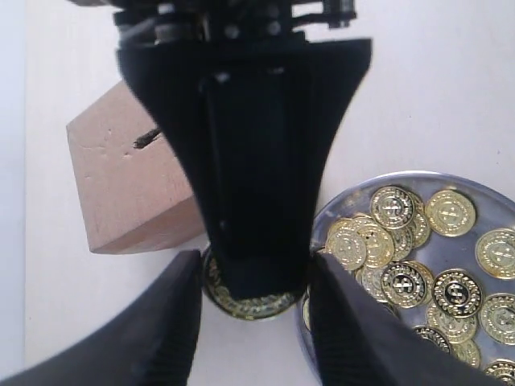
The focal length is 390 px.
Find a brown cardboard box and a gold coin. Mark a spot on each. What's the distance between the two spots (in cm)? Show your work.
Brown cardboard box: pixel (138, 205), depth ≈ 33.0 cm
Gold coin: pixel (449, 211), depth ≈ 30.0 cm
Offset across the image ≈ 24.3 cm
Depth offset = 33.0 - 30.0 = 3.0 cm
Distance = √(offset across the image² + depth offset²) = √(24.3² + 3.0²) = 24.5 cm
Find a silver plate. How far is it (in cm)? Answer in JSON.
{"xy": [442, 253], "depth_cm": 30.3}
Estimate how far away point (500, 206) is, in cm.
28.3
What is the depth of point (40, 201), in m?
0.587
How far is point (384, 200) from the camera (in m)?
0.323
